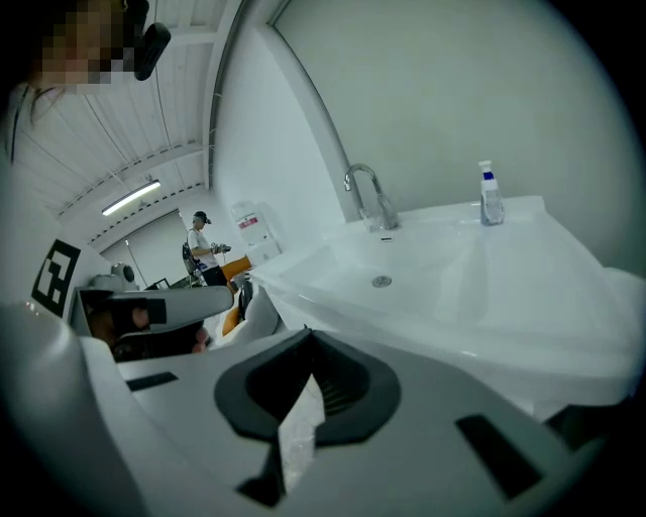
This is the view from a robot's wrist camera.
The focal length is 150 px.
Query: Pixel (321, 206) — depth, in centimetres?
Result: 86.8 cm
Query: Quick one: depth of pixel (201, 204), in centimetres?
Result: 334.1 cm
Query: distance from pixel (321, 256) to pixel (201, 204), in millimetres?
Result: 4329 mm
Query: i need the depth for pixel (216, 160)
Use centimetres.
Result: 211.6 cm
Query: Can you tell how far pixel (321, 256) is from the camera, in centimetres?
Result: 70.1 cm
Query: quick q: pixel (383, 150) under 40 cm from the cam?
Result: nope
